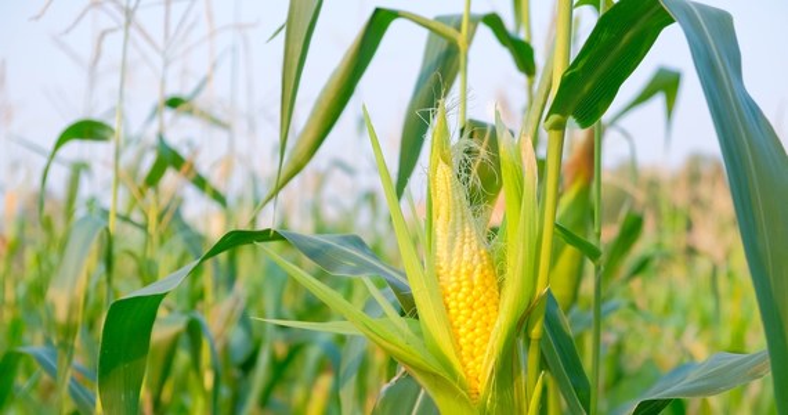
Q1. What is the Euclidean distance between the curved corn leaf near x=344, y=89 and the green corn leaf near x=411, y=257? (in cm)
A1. 23.2 cm.

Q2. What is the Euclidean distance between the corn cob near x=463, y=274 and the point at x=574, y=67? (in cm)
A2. 16.7 cm.

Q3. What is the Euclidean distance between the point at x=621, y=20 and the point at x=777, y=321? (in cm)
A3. 29.9 cm.

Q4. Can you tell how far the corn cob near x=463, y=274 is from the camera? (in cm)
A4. 101.0 cm.

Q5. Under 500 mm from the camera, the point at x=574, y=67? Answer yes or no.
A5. No.

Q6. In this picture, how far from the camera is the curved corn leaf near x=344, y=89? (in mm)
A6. 1182 mm.

